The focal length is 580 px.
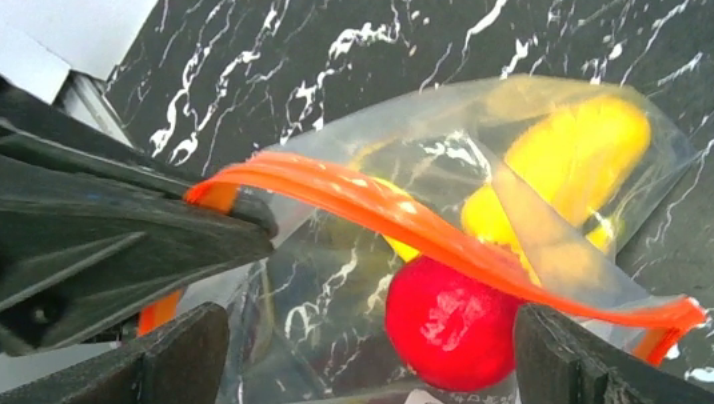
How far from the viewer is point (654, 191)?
1.065 ft

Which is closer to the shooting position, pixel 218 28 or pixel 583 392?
pixel 583 392

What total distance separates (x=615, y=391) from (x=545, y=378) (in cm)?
3.3

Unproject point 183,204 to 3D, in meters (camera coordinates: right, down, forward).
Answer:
(-0.048, 0.001, 0.167)

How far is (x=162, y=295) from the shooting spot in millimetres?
181

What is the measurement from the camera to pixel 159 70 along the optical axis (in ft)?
2.004

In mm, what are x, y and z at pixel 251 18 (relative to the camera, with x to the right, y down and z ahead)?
(-94, -166, 546)

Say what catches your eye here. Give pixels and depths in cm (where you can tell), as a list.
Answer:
- red apple (451, 322): 23.0 cm
- yellow banana (562, 162)

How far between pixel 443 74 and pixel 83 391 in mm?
369

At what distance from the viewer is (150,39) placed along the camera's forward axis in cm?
63.0

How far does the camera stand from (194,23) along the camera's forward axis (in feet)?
1.943

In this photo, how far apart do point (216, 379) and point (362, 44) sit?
37.0 centimetres

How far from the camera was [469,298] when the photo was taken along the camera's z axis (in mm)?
227

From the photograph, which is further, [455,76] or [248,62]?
[248,62]

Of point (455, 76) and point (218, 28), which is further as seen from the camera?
point (218, 28)

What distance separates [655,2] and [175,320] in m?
0.344

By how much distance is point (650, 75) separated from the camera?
0.339 meters

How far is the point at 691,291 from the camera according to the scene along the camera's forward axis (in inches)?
11.91
